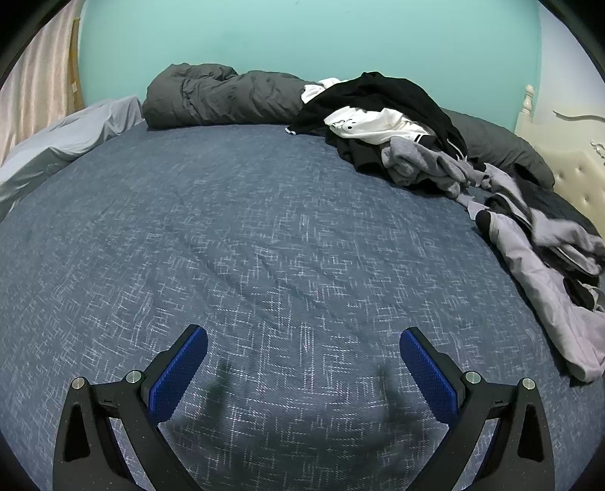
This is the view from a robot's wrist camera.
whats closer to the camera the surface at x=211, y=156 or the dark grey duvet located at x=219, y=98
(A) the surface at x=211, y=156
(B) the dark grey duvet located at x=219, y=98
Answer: A
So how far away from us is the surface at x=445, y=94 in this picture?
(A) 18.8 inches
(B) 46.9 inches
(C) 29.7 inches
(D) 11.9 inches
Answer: C
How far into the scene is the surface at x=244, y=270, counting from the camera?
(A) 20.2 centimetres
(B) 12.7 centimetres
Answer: A
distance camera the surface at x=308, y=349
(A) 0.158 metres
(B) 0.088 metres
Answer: A
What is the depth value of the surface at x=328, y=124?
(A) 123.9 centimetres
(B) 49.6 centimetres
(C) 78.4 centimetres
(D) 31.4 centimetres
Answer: B
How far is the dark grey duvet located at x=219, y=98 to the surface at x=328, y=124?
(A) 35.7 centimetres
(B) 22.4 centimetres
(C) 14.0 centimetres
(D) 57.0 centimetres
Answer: A
